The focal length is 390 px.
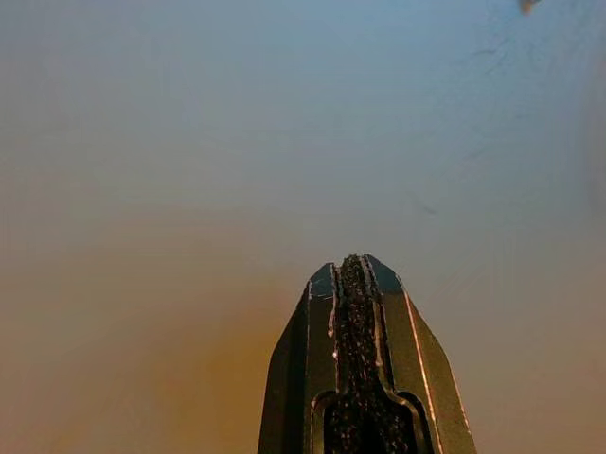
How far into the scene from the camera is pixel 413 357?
0.07 m

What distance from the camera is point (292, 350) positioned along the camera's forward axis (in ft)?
0.24

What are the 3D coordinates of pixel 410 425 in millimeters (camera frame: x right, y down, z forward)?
(17, 32, 61)

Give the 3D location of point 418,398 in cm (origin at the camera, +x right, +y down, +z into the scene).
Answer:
(1.8, 2.8, 6.1)

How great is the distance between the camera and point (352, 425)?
0.07 metres

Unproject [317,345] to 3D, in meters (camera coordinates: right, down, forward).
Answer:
(0.002, 0.022, 0.071)

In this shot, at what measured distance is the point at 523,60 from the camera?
0.22m

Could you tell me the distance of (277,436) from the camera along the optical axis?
62 millimetres

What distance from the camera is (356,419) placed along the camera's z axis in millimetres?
66

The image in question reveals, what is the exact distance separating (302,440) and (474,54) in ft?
0.72

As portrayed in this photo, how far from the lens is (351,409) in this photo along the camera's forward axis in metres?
0.07

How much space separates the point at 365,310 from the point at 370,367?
0.01 meters

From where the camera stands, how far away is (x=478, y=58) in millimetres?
212

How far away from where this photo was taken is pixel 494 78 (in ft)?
0.71
